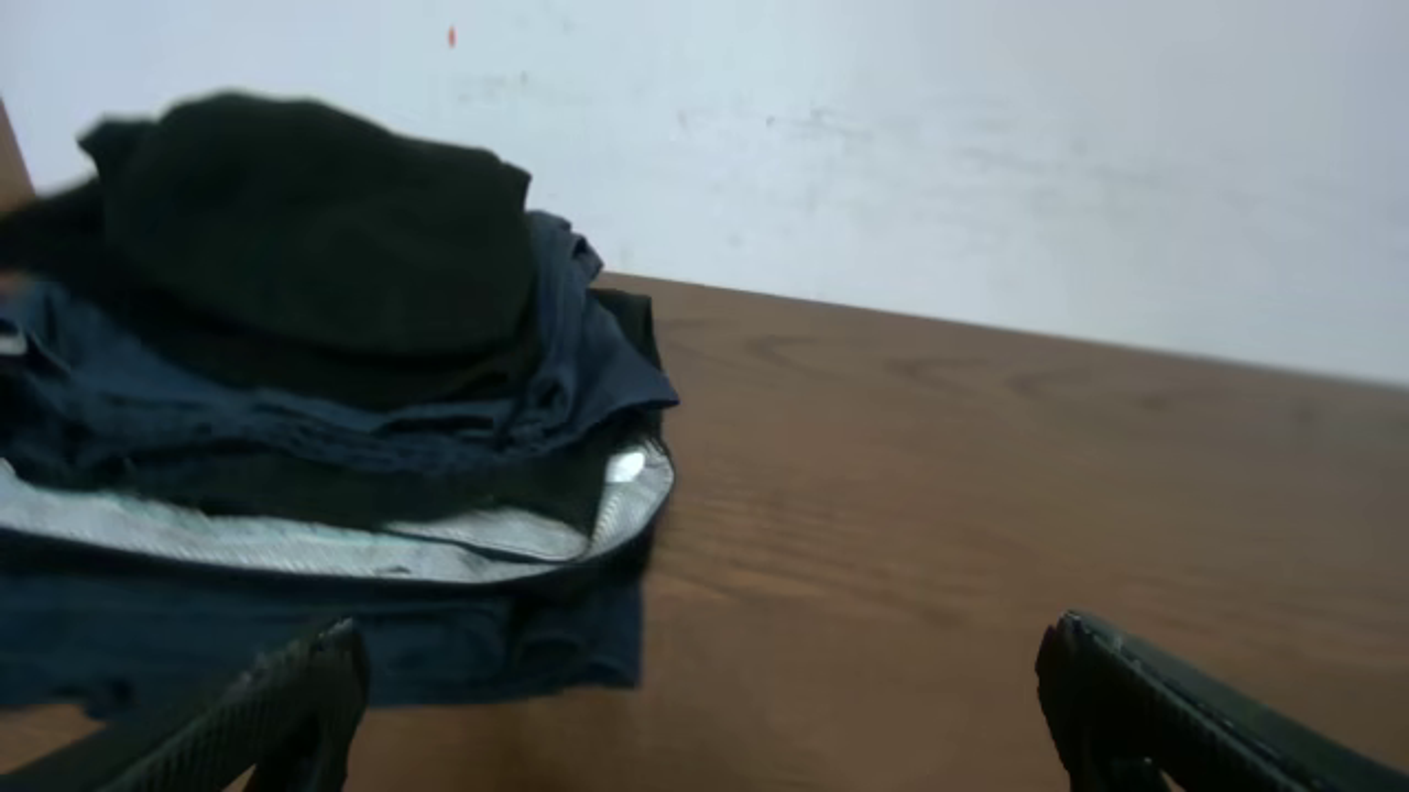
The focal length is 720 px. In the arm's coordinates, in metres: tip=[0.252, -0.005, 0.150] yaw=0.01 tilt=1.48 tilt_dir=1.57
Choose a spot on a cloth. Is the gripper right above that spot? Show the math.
Cloth: pixel (104, 383)
Going straight down, the gripper lands: below the picture
Gap right in the picture: about -0.194 m
Gap up in the picture: about 0.140 m
Picture right, in the arm's axes = (cos(yaw), sin(yaw)) = (cos(0.01), sin(0.01)) = (1.000, 0.010)
Picture up, in the arm's axes = (-sin(yaw), cos(yaw)) = (-0.010, 1.000)
Move = gap right * picture right + gap up * picture up = -0.194 * (1.000, 0.010) + 0.140 * (-0.010, 1.000) = (-0.195, 0.138) m
Target = tip + move = (0.252, -0.005) + (-0.195, 0.138) = (0.057, 0.133) m
Length of the move = sqrt((-0.195)^2 + 0.138^2) = 0.239 m
Lined up (within 0.02 m)? 0.239 >= 0.02, so no
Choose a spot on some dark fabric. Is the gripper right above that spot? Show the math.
Dark fabric: pixel (216, 480)
Going straight down, the gripper lands: below the picture
Gap right in the picture: about -0.154 m
Gap up in the picture: about 0.126 m
Picture right, in the arm's axes = (cos(yaw), sin(yaw)) = (cos(0.01), sin(0.01)) = (1.000, 0.010)
Picture up, in the arm's axes = (-sin(yaw), cos(yaw)) = (-0.010, 1.000)
Move = gap right * picture right + gap up * picture up = -0.154 * (1.000, 0.010) + 0.126 * (-0.010, 1.000) = (-0.155, 0.124) m
Target = tip + move = (0.252, -0.005) + (-0.155, 0.124) = (0.097, 0.119) m
Length of the move = sqrt((-0.155)^2 + 0.124^2) = 0.198 m
Lined up (within 0.02 m)? 0.198 >= 0.02, so no
